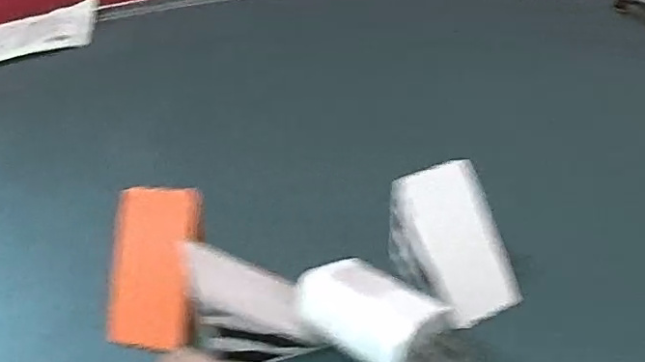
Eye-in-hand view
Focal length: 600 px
* **longest extent of the white block at pixel (441, 216):** 2.3 inches
* **the white block at pixel (441, 216)–the orange block at pixel (146, 313) distance:** 4.5 inches
